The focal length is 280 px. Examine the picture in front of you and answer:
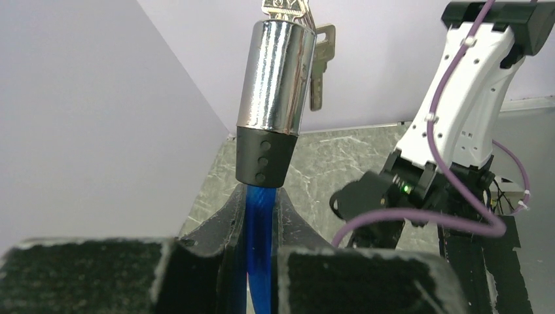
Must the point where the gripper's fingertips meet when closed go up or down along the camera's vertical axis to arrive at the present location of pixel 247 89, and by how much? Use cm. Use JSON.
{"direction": "up", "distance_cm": 4.3}

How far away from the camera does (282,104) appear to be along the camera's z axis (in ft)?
0.34

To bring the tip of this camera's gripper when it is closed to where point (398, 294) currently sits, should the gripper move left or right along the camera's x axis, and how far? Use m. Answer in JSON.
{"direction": "right", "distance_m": 0.019}

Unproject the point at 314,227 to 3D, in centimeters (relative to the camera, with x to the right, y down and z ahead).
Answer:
(9.5, 17.5, 71.7)

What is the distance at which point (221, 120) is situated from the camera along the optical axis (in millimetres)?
1077

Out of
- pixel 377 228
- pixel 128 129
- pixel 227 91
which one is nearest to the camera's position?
pixel 377 228

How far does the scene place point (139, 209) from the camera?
0.75 meters

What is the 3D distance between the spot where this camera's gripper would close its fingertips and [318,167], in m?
0.70

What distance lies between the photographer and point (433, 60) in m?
0.69

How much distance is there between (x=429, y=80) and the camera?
740 millimetres

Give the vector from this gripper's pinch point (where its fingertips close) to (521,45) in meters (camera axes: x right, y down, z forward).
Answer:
(0.303, -0.155, 0.189)

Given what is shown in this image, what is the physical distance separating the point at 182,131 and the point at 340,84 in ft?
1.67

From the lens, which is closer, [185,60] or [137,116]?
[137,116]

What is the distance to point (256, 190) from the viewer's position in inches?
4.41

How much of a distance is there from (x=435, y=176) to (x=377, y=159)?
0.44 m

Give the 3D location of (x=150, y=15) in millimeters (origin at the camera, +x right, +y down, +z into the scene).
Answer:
(-355, -405, 790)

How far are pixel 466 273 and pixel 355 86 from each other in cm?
52.7

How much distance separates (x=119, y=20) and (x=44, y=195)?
0.46 metres

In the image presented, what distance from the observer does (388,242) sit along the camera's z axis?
0.35 metres

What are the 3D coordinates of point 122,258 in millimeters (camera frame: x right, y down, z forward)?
(-18, 12, 33)

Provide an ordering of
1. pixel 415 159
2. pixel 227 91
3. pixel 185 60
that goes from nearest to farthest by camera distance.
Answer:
pixel 415 159 < pixel 185 60 < pixel 227 91

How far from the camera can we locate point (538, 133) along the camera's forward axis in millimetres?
649

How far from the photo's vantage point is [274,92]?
0.10 meters

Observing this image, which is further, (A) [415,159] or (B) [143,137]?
(B) [143,137]

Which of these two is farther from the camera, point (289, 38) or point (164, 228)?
point (164, 228)
